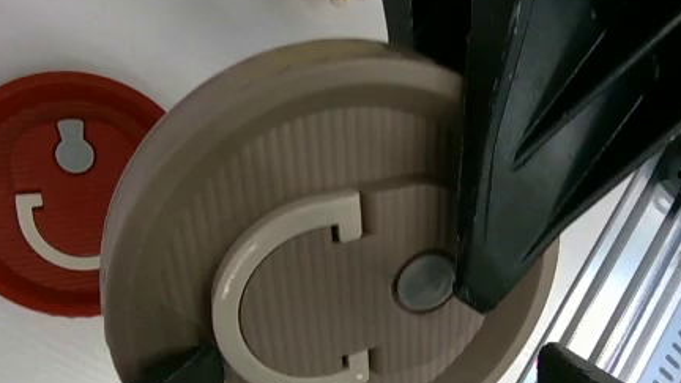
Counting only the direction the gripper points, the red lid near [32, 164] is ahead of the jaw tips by 0.138 m.
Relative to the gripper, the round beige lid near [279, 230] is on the left.
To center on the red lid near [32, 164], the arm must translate left.
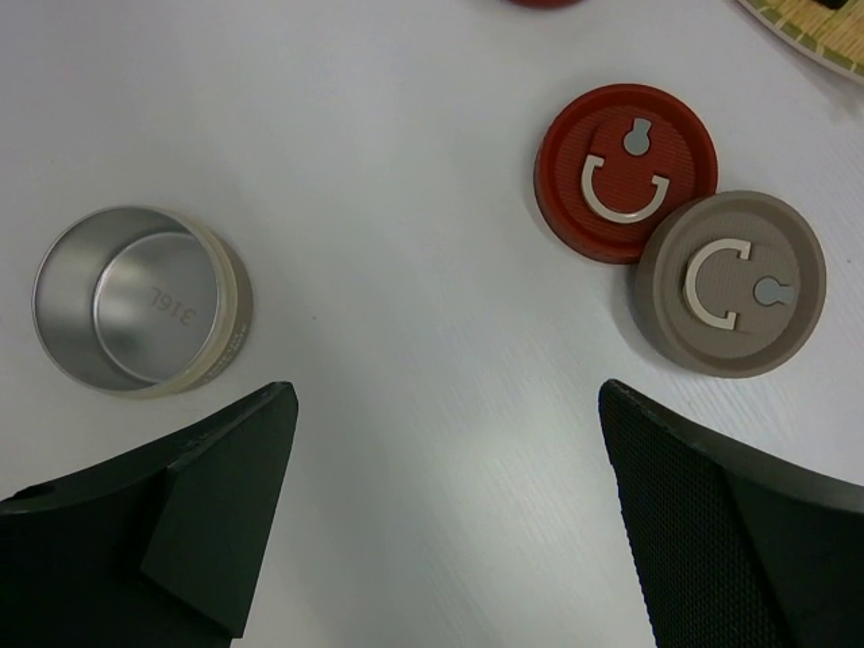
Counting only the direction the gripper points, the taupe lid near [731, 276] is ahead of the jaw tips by 0.149 m.
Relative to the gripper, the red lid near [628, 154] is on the right.
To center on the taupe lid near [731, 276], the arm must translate right.
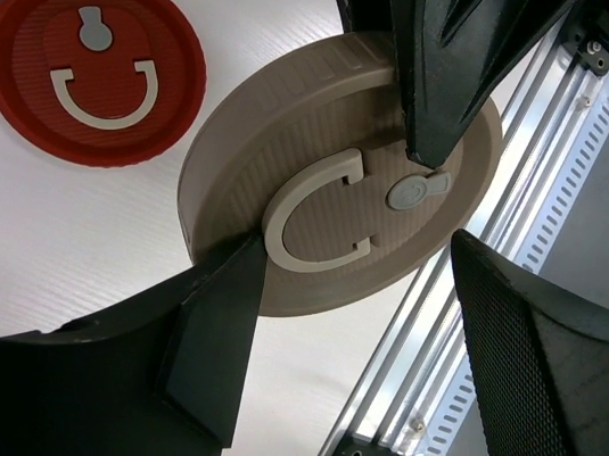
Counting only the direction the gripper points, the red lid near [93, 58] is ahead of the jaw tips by 0.137 m.
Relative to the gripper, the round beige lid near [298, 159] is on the left.
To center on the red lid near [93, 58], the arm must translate left.
